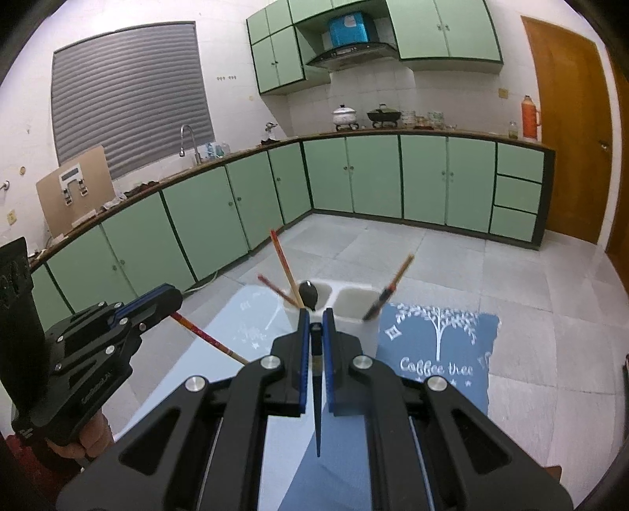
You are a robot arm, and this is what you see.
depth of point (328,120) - 232.7 cm.
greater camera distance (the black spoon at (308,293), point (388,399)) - The black spoon at (308,293).
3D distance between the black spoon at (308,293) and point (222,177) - 140.3 cm.
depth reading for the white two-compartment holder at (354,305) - 37.1 cm.
